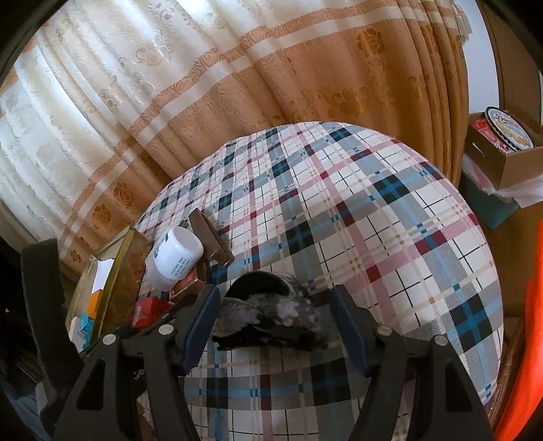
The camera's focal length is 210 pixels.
[INFO] nearer to lens (point (263, 124) / point (324, 267)): Point (324, 267)
[INFO] point (178, 229) depth (from camera): 166 mm
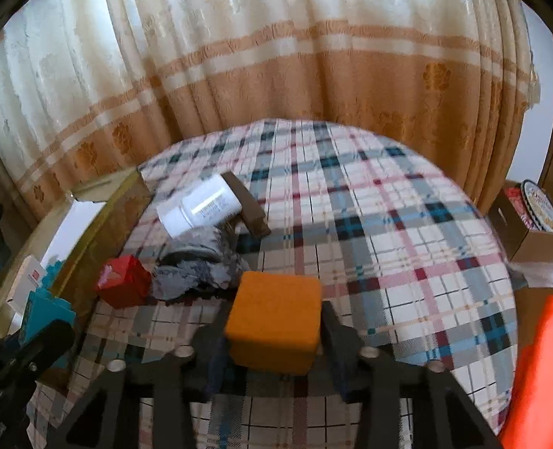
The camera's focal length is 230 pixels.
[INFO] nearer to lens (point (206, 438) / point (410, 288)): Point (206, 438)
[INFO] point (319, 205) depth (from camera): 207 mm
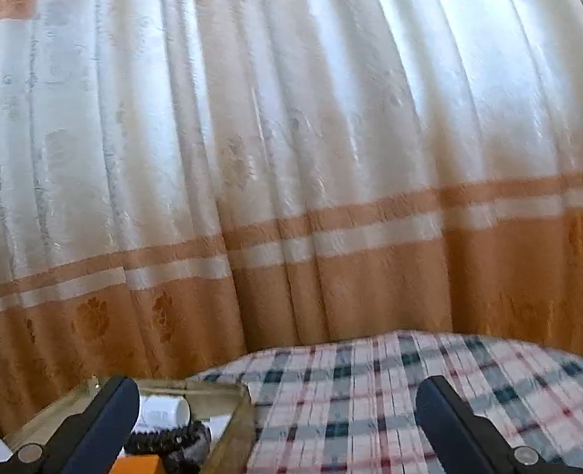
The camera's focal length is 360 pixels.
[INFO] point (314, 436) depth (from camera): 282 mm
